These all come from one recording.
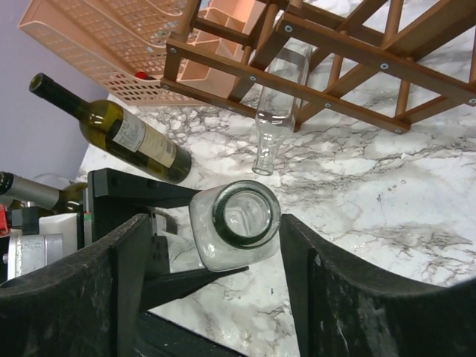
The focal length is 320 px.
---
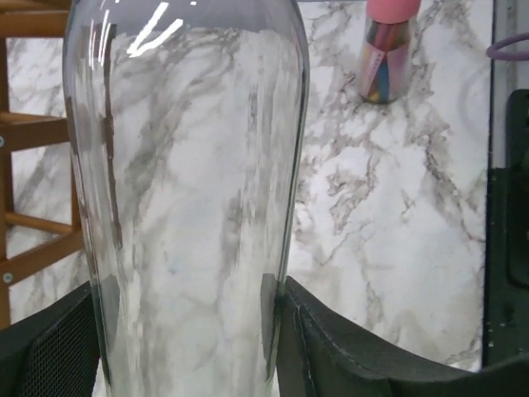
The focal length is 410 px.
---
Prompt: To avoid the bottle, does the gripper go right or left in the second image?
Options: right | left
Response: left

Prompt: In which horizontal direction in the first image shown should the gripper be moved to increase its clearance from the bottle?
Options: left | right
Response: right

